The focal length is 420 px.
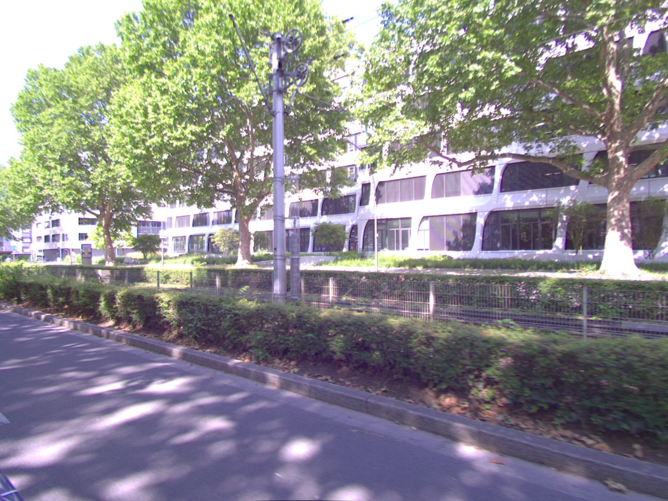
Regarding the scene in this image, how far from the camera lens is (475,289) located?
11086mm

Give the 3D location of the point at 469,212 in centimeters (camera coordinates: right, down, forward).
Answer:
(1107, -305, 3514)

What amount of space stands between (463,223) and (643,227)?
12800 mm

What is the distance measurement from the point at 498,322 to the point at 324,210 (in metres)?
44.2

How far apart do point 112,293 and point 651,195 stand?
3172cm

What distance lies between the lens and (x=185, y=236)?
233 feet

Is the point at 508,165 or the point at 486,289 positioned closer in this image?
the point at 486,289

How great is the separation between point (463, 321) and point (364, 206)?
32.9 meters

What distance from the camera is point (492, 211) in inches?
1335

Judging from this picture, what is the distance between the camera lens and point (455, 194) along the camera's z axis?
35.9 meters

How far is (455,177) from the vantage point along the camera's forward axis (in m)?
35.8

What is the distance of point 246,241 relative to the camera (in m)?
34.7

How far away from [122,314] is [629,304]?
10.5 m

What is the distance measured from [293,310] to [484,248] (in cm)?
2742

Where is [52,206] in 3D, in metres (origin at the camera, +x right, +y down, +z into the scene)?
(-31.34, -4.77, 44.38)

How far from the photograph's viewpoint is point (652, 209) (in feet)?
82.2

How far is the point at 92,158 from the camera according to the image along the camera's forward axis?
48.0 metres

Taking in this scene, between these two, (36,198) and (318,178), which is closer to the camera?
(318,178)

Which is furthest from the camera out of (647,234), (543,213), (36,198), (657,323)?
(36,198)

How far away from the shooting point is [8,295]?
13.6 meters

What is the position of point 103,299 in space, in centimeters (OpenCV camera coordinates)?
(-507, 105, 885)

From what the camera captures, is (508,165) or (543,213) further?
(508,165)

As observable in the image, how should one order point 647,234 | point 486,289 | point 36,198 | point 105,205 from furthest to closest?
point 105,205 → point 36,198 → point 647,234 → point 486,289
